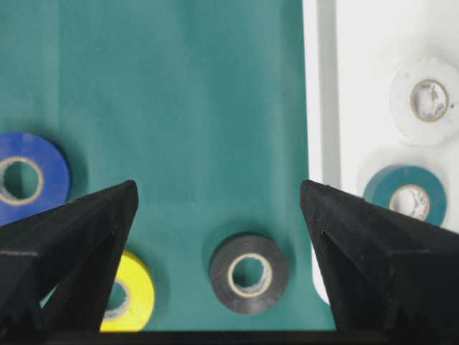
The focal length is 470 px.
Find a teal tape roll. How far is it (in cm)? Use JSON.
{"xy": [409, 196], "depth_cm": 41.5}
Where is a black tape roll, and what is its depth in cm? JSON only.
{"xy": [250, 273], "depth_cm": 40.2}
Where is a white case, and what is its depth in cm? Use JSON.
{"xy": [323, 108], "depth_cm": 37.9}
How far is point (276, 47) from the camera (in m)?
0.393
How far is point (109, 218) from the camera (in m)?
0.125
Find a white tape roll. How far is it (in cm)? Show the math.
Location: (427, 100)
Opposite edges: (424, 58), (424, 144)
Span in pixels = 144 - 58 = 86 px
Real span ~ 7.3 cm
Depth = focal length * real span / span in pixels = 470 * 7.3 / 86 = 39.9 cm
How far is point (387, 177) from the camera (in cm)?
39.5
